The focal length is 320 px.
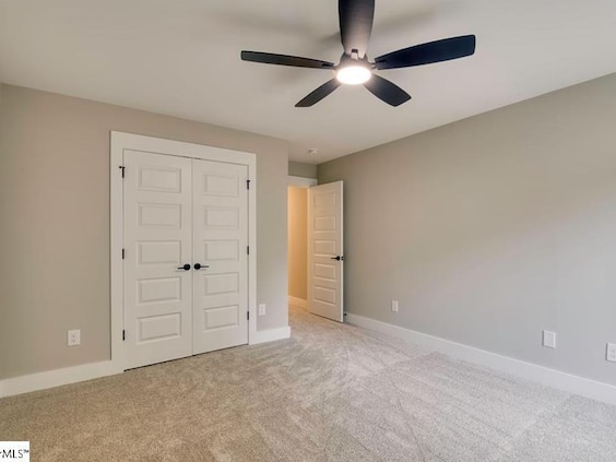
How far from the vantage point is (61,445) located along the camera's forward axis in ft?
6.42

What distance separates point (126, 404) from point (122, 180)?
189 cm

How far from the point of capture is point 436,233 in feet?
11.9

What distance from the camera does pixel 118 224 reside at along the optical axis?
9.90 ft

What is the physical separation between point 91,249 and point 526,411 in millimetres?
3707

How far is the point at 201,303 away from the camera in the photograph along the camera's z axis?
3.45 meters

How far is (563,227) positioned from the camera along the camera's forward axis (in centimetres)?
264

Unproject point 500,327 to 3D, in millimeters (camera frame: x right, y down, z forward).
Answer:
(1832, 912, 3035)

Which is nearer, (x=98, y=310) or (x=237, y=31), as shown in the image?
(x=237, y=31)

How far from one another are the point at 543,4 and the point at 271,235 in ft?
10.1

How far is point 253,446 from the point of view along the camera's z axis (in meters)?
1.93

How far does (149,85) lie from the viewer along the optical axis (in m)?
2.63

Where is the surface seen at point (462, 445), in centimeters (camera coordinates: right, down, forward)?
(92, 127, 191)

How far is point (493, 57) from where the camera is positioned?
2165 millimetres

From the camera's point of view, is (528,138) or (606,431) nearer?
(606,431)

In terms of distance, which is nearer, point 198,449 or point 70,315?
point 198,449

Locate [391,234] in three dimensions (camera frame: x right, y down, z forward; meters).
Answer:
(1.08, 0.04, 4.15)

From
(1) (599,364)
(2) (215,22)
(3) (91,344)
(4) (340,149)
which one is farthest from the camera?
(4) (340,149)

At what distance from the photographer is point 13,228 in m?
2.62

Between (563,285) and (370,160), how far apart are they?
2.62 m

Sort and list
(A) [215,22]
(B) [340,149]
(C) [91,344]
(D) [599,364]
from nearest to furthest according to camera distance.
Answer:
(A) [215,22] < (D) [599,364] < (C) [91,344] < (B) [340,149]

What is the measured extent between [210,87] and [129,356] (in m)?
2.52

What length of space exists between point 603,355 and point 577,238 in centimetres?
90
